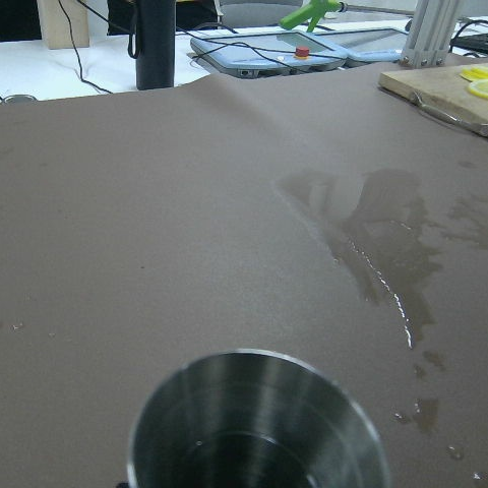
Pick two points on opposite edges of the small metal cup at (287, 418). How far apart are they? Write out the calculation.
True size: about 4.5 cm
Edge pixels: (138, 418), (369, 418)
Size in pixels = 369 - 138 = 231 px
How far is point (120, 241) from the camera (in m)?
0.331
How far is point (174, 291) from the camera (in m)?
0.293
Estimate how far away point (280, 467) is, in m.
0.111
